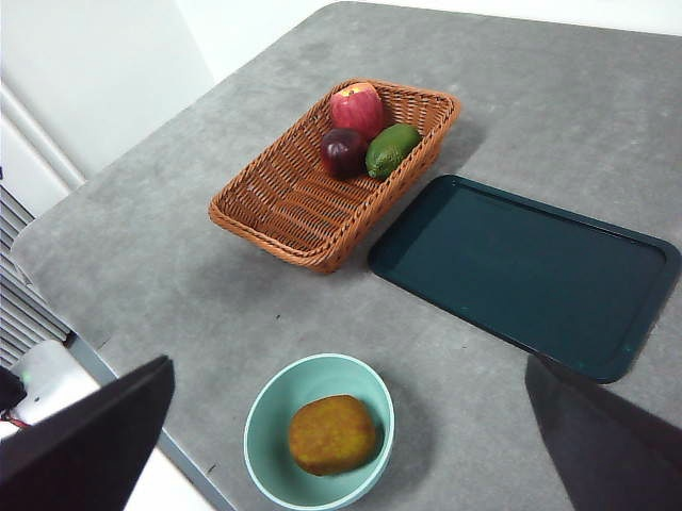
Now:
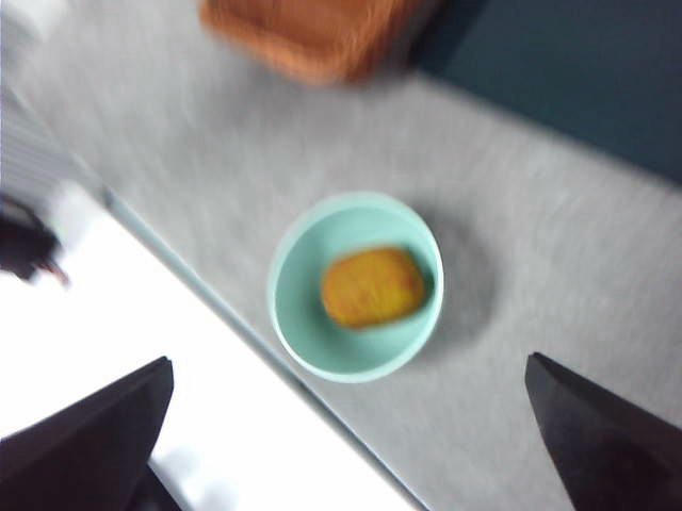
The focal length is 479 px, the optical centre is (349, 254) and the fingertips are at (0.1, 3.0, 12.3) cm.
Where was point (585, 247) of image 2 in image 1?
[499, 409]
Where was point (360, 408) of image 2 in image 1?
out of view
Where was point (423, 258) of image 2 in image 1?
[377, 407]
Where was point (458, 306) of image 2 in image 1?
[402, 456]
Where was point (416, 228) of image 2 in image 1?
[373, 380]
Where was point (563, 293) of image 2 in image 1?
[484, 446]
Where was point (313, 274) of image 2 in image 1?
[282, 418]
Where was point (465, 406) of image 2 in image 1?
out of view
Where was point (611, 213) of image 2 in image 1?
[516, 383]
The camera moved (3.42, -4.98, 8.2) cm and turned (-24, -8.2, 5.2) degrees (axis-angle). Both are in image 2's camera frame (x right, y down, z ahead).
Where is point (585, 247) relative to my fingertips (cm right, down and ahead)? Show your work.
In image 1: (499, 409)
Lens distortion: small
With the camera's turn undone = (499, 409) rotated by (24, 8.2, -5.2) degrees = (576, 188)
Disparity in y = 188 - 247 = -59 px
Pixels from centre = 188 - 254 = -66 px
Depth = (focal length * move down - pixels from centre * move ahead) / disparity = (479 * (-4.98) - (-66) * 8.2) / (-59) = (-2385.42 - (-541.2)) / (-59) = -1844.22 / (-59) = 31.3 cm
Right of the camera ~ 15.3 cm
Down from the camera ~ -0.4 cm
From the fingertips = (right, down, depth) - fingertips = (15.3, -0.4, 31.3) - (0.1, 3.0, 12.3) = (15.2, -3.4, 19.0) cm
Between the fingers? no
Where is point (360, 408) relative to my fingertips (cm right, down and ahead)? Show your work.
In image 1: out of view, so can't triangulate
Depth by eye ~ 33.6 cm
Right of the camera = (x - centre x) * depth / focal length = (360 - 349) * 33.6 / 479 = 0.8 cm
Down from the camera = (y - centre y) * depth / focal length = (408 - 254) * 33.6 / 479 = 10.8 cm
From the fingertips = (right, down, depth) - fingertips = (0.8, 10.8, 33.6) - (0.1, 3.0, 12.3) = (0.7, 7.8, 21.3) cm
Between the fingers? no
